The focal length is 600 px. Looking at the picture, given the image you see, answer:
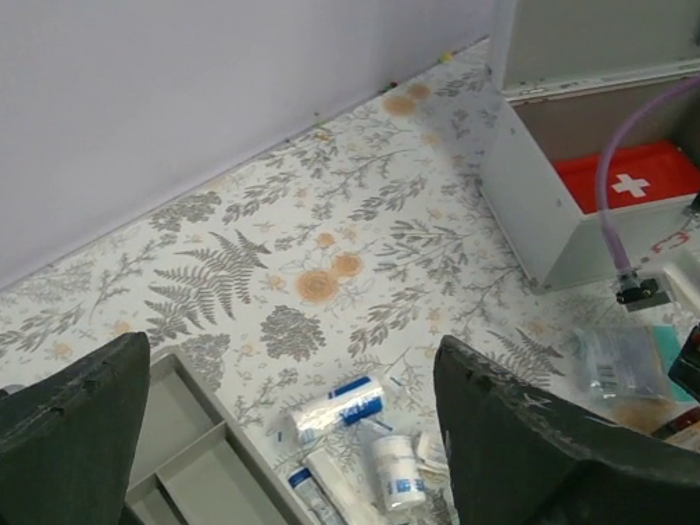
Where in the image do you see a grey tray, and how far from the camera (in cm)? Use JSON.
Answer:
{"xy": [220, 489], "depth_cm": 47.4}

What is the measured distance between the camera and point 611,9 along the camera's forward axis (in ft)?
2.026

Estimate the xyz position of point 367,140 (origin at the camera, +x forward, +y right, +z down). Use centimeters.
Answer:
(72.5, 1.9, -14.6)

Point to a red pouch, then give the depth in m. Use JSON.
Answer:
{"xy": [663, 170], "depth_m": 0.685}

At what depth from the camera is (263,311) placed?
0.576 meters

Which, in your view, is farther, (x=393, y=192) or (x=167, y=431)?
(x=393, y=192)

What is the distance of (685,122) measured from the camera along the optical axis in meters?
0.709

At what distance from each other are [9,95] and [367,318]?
367mm

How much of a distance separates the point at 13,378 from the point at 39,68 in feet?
0.896

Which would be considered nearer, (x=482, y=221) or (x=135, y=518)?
(x=135, y=518)

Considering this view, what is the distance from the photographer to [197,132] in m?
0.626

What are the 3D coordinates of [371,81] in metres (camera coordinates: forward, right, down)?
(0.768, 0.026, -0.230)

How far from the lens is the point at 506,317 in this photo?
595mm

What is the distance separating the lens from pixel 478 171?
0.708m

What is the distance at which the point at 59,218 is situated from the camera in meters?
0.572

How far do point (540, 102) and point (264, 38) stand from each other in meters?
0.285

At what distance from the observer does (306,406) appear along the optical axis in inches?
19.46

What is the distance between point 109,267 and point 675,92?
0.599 meters

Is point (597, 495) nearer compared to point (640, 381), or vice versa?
point (597, 495)
